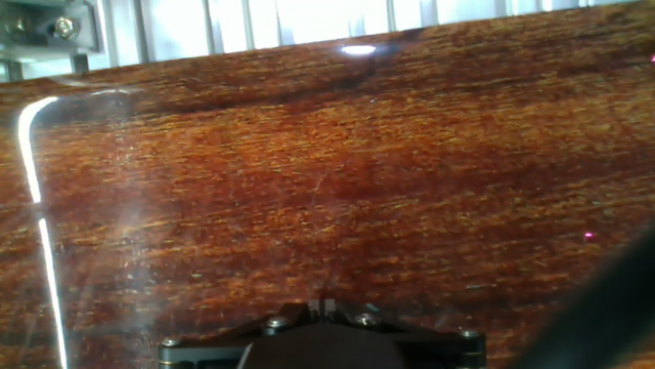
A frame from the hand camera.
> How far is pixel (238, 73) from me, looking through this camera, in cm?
25.9 cm
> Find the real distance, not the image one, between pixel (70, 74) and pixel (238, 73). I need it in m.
0.097 m
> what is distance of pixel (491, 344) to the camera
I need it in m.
0.264 m
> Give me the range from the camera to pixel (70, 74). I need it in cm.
26.4 cm
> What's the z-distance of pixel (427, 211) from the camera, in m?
0.260 m
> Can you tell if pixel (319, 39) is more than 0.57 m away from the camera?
no
